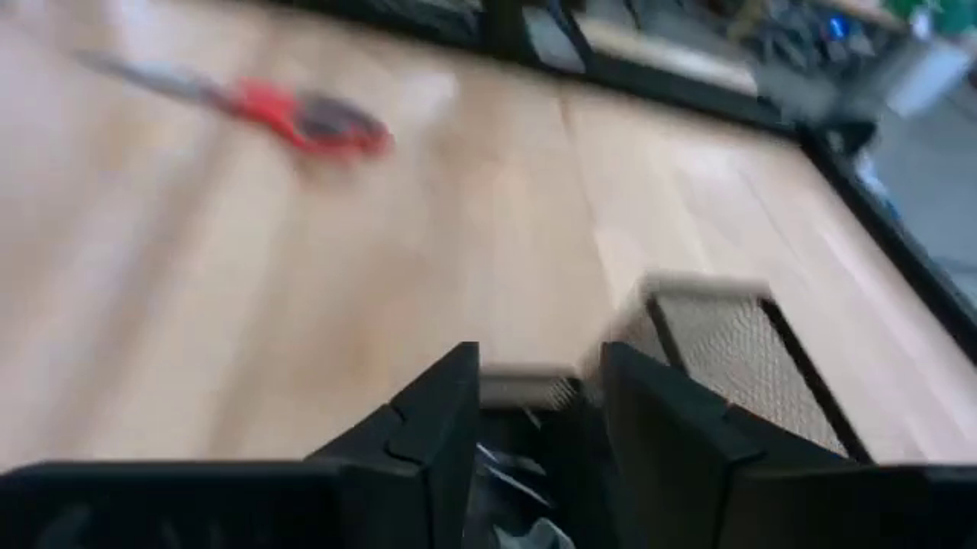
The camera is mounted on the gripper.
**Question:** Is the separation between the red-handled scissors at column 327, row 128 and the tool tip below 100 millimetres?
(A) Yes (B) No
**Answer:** (B)

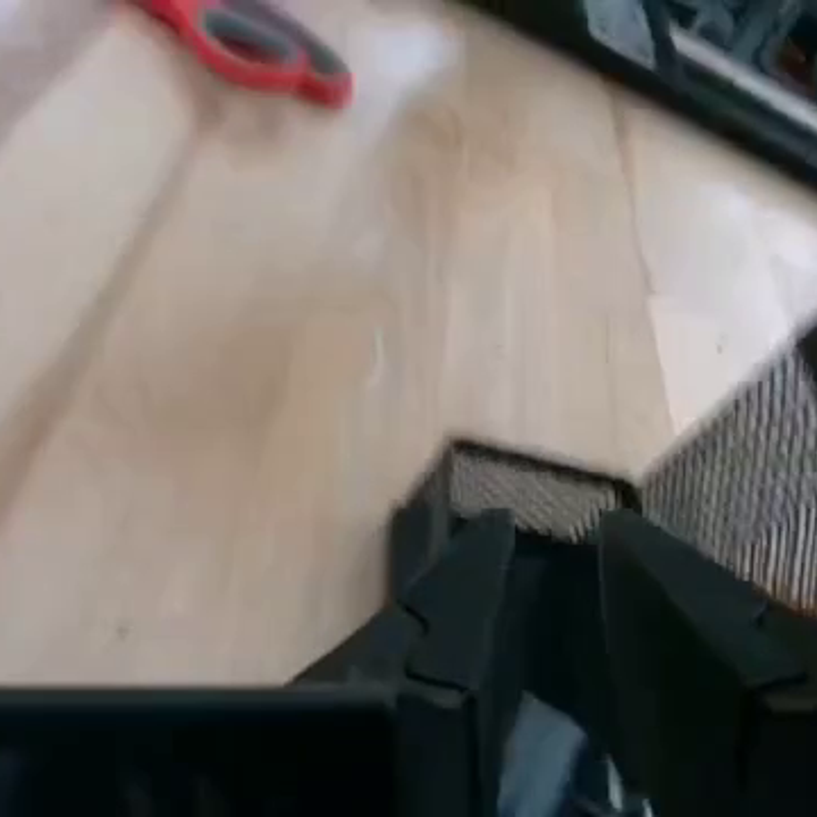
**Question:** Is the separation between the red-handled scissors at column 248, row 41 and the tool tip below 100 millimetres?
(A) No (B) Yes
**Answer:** (A)

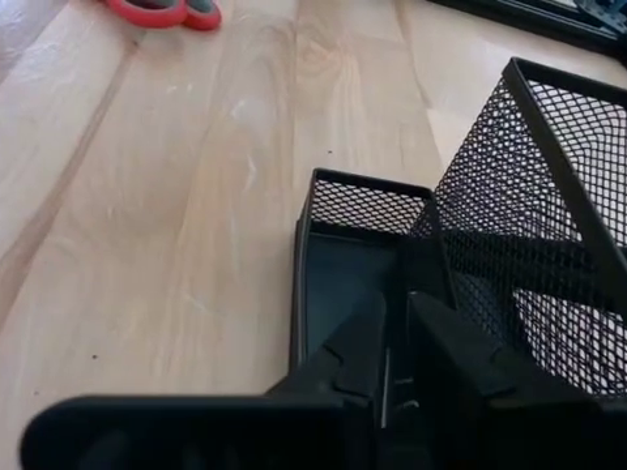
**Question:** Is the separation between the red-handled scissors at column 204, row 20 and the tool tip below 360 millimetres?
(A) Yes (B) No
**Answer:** (A)

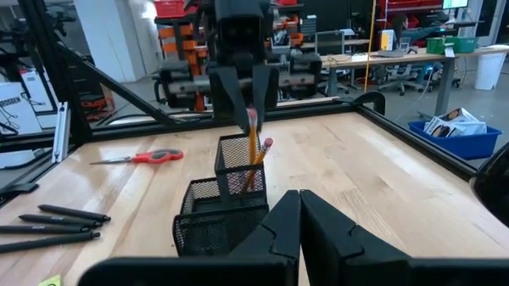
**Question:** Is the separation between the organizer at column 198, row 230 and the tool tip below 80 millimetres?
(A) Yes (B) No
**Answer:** (B)

